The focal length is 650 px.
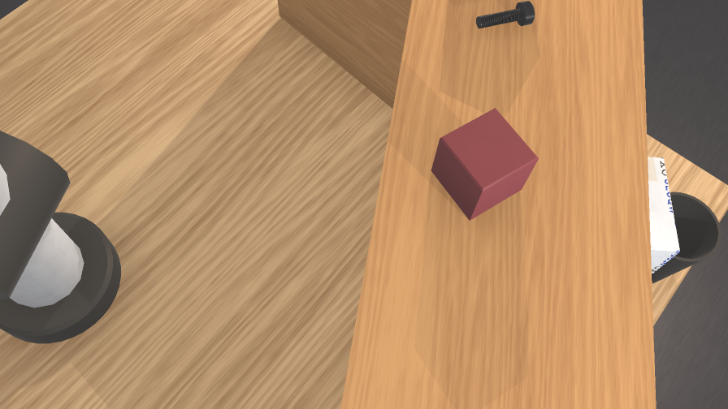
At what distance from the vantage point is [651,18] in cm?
210.8

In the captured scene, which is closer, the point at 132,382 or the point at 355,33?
the point at 132,382

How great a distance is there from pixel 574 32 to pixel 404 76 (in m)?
0.120

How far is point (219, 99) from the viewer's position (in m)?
0.773

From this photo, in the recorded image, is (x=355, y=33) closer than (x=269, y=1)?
Yes

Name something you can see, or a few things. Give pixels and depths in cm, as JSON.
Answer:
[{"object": "cube", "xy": [483, 163], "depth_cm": 34.1}, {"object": "bolt", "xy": [509, 16], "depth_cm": 42.1}]

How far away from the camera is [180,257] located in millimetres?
684

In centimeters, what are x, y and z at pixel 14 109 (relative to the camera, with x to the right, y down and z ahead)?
(-40.4, -10.9, 75.6)

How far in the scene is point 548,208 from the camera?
1.223 ft

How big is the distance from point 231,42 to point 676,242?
1.823 ft

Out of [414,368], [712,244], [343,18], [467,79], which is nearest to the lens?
[414,368]

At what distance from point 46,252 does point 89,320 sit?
0.101 m

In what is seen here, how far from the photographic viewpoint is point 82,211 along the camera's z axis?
0.703 meters

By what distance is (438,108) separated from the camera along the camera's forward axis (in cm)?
40.0

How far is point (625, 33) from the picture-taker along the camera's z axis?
0.432m

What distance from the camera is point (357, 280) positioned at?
26.77 inches

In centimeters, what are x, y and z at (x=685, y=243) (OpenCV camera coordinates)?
(32.5, 4.0, 66.2)

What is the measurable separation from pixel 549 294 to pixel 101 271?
0.457 metres
